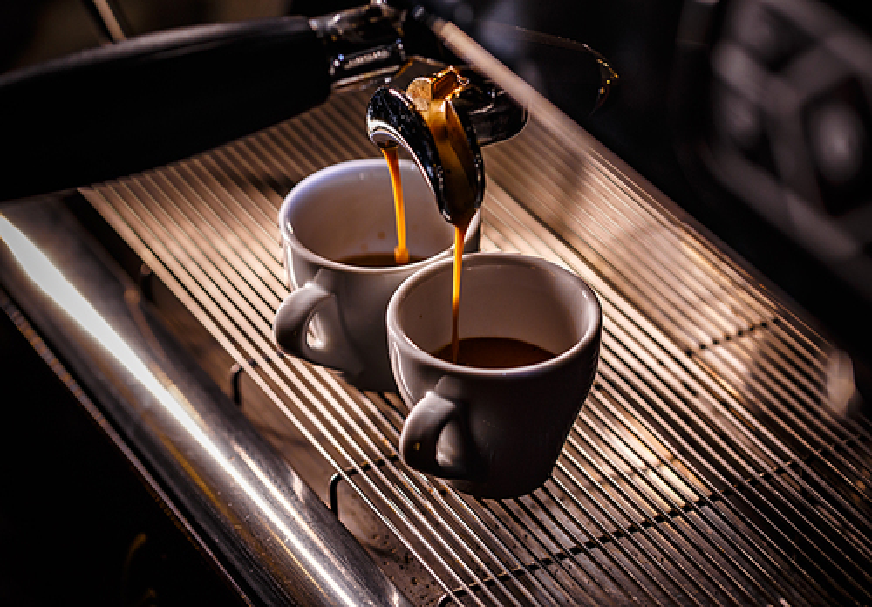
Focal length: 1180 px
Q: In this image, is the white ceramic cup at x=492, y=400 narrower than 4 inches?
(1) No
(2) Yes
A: (2)
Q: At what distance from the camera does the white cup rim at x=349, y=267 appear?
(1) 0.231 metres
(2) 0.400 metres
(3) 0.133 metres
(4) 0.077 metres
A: (2)
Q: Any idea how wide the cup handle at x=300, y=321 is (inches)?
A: 0.9 inches
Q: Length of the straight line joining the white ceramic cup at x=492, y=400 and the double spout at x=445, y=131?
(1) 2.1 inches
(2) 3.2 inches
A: (2)
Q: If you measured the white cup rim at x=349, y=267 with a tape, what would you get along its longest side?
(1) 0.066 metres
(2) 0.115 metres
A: (1)
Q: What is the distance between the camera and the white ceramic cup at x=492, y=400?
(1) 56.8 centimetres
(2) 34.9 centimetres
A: (2)
